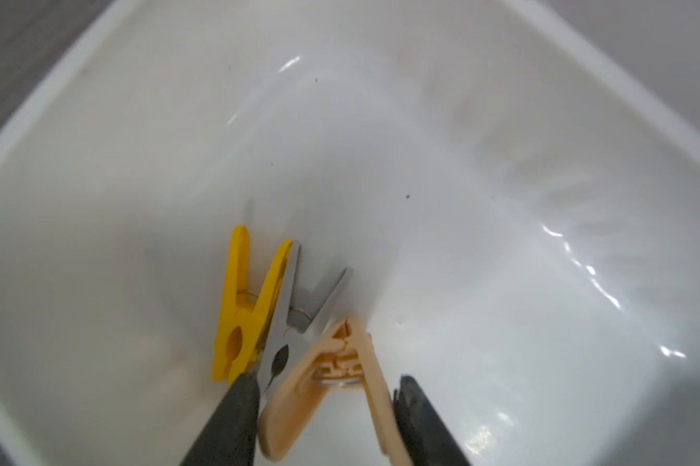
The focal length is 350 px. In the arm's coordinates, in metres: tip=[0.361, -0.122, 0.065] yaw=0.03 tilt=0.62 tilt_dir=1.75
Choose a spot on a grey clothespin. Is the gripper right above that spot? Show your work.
Grey clothespin: at (281, 346)
Where the gripper would land: (347, 360)
Error right in the image ≈ -0.026 m
Error up in the image ≈ 0.002 m
Image right, in the arm's axes = (cos(yaw), sin(yaw)) = (cos(0.03), sin(0.03)) = (1.000, 0.030)
Image up, in the arm's axes = (-sin(yaw), cos(yaw)) = (-0.030, 1.000)
Move = error right × image right + error up × image up = -0.026 × (1.000, 0.030) + 0.002 × (-0.030, 1.000) = (-0.026, 0.001) m
New position = tip + move = (0.361, -0.122) + (-0.026, 0.001) = (0.335, -0.121) m
Length of the move = √((-0.026)² + 0.001²) = 0.026 m
Lined up (within 0.02 m)? 0.026 ≥ 0.02, so no
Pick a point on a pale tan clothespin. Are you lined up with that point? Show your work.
Pale tan clothespin: at (320, 364)
Where the gripper would land: (347, 360)
Error right in the image ≈ -0.009 m
Error up in the image ≈ -0.001 m
Image right, in the arm's axes = (cos(yaw), sin(yaw)) = (cos(0.03), sin(0.03)) = (1.000, 0.030)
Image up, in the arm's axes = (-sin(yaw), cos(yaw)) = (-0.030, 1.000)
Move = error right × image right + error up × image up = -0.009 × (1.000, 0.030) + (-0.001) × (-0.030, 1.000) = (-0.009, -0.001) m
New position = tip + move = (0.361, -0.122) + (-0.009, -0.001) = (0.352, -0.123) m
Length of the move = √((-0.009)² + (-0.001)²) = 0.009 m
Lined up (within 0.02 m)? 0.009 < 0.02, so yes
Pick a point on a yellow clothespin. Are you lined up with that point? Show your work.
Yellow clothespin: at (246, 309)
Where the gripper would land: (347, 360)
Error right in the image ≈ -0.040 m
Error up in the image ≈ 0.014 m
Image right, in the arm's axes = (cos(yaw), sin(yaw)) = (cos(0.03), sin(0.03)) = (1.000, 0.030)
Image up, in the arm's axes = (-sin(yaw), cos(yaw)) = (-0.030, 1.000)
Move = error right × image right + error up × image up = -0.040 × (1.000, 0.030) + 0.014 × (-0.030, 1.000) = (-0.040, 0.013) m
New position = tip + move = (0.361, -0.122) + (-0.040, 0.013) = (0.321, -0.109) m
Length of the move = √((-0.040)² + 0.013²) = 0.042 m
Lined up (within 0.02 m)? 0.042 ≥ 0.02, so no
